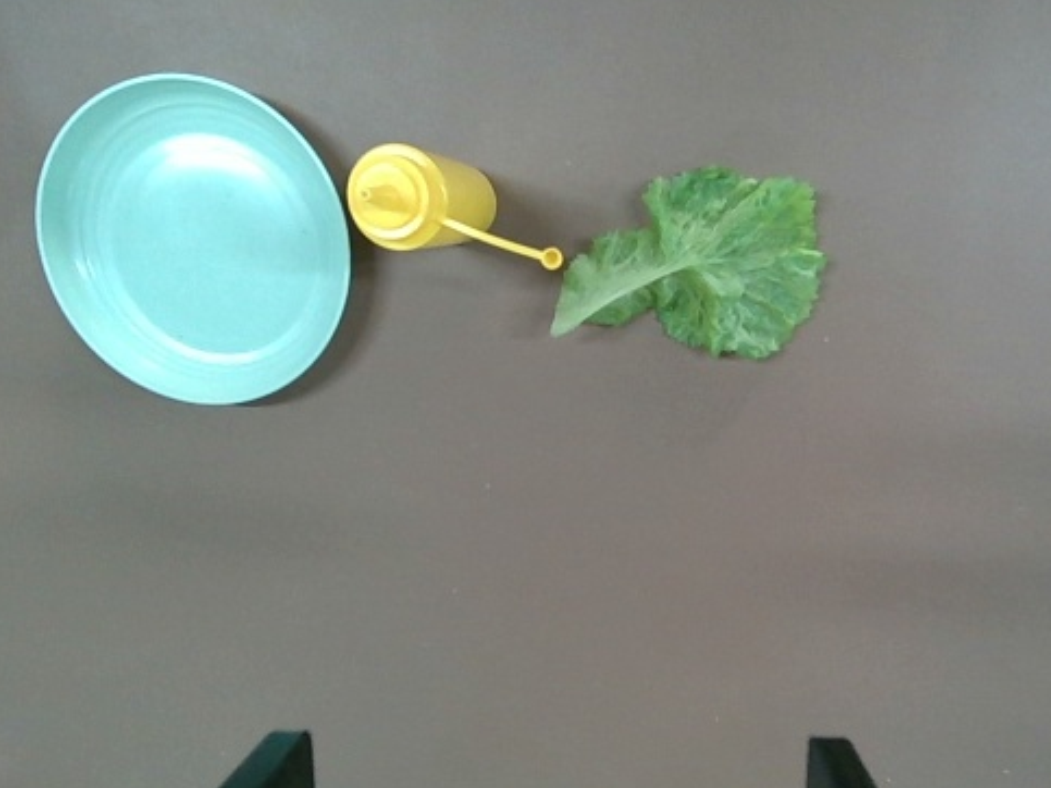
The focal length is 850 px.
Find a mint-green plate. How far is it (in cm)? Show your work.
Position in the image: (190, 212)
Endpoints: (71, 117), (314, 360)
Size in the image = √((314 - 71)² + (360 - 117)²) = 344 px
Physical size ≈ 20.0 cm
Depth = focal length × physical size / size in the image = 850 × 20.0 / 344 = 49.4 cm
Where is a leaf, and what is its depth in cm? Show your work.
Position in the image: (727, 262)
Endpoints: (595, 245), (819, 273)
Size in the image = √((819 - 595)² + (273 - 245)²) = 226 px
Physical size ≈ 13.9 cm
Depth = focal length × physical size / size in the image = 850 × 13.9 / 226 = 52.3 cm
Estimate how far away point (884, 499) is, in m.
0.56
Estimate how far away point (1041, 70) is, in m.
0.49
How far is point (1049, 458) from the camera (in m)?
0.55
